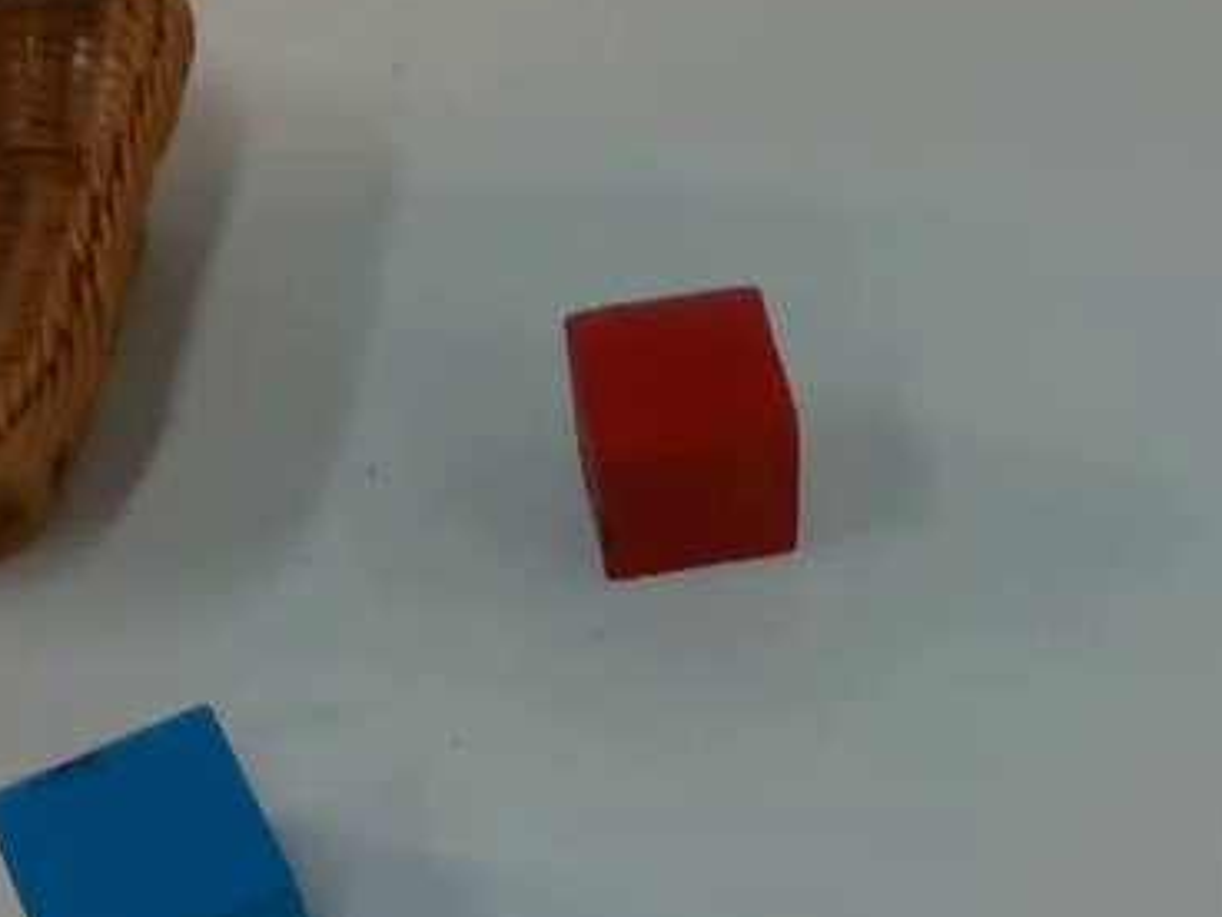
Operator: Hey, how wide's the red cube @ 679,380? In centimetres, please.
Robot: 5.0cm
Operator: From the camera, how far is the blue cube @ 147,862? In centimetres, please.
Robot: I'd say 40.5cm.
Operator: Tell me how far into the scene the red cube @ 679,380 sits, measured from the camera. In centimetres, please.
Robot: Depth: 47.9cm.
